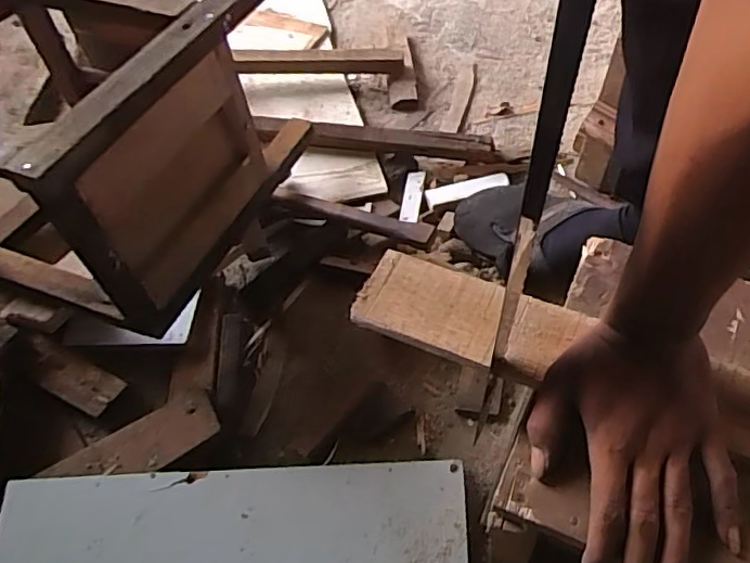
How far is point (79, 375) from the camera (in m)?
0.621
